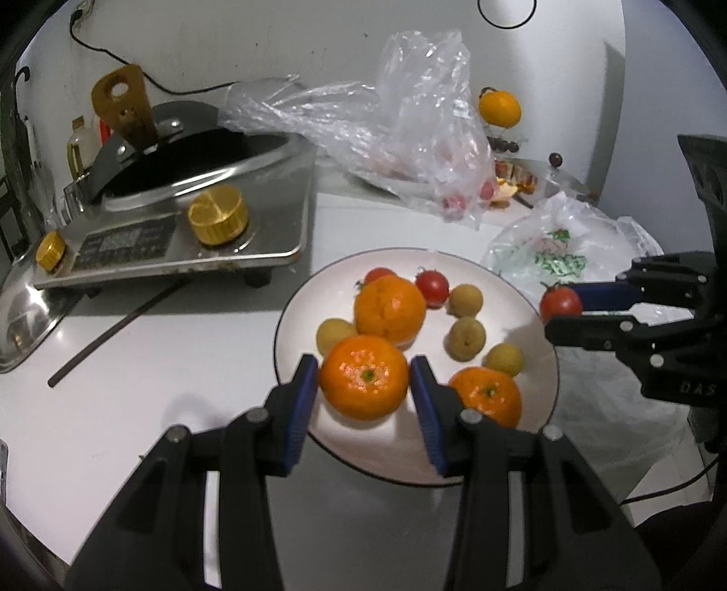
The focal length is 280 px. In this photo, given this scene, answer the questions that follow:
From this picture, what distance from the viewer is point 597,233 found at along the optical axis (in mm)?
257

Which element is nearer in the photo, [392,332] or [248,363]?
[392,332]

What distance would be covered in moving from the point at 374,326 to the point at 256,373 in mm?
85

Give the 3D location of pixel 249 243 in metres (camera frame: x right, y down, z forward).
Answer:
(-0.071, -0.032, 0.164)

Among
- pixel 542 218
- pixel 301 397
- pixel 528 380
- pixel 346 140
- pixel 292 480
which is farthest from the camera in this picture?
pixel 346 140

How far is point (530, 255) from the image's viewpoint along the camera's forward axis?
0.273 m

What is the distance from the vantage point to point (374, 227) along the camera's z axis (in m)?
0.318

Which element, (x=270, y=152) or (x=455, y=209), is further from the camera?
(x=455, y=209)

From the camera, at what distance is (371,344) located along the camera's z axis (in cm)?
11.9

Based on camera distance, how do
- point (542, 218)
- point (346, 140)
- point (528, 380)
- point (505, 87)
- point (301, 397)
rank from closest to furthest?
point (301, 397), point (528, 380), point (542, 218), point (346, 140), point (505, 87)

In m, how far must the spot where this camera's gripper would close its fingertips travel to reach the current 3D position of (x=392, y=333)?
0.032

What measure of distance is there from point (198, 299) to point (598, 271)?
0.458m

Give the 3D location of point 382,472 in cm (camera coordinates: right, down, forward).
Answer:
(0.9, 7.5, 10.0)

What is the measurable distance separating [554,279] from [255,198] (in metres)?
0.307

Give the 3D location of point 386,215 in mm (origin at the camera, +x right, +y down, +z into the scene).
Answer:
(31, -100, 344)

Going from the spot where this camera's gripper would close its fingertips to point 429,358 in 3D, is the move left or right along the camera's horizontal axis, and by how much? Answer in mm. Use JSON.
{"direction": "right", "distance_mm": 44}

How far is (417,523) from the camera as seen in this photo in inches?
4.01

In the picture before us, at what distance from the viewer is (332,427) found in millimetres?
125

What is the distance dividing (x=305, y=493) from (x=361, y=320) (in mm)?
102

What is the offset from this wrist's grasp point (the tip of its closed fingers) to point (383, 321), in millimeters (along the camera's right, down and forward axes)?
(12, -20, 22)

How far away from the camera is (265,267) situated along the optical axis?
167mm

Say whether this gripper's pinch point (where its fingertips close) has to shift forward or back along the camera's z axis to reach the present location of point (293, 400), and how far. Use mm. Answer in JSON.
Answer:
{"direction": "back", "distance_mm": 43}

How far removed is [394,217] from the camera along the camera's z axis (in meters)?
0.340

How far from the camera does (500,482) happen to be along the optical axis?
49mm

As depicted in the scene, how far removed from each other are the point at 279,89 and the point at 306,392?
0.445 metres

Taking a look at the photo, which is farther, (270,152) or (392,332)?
(270,152)

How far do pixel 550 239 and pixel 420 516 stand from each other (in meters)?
0.295
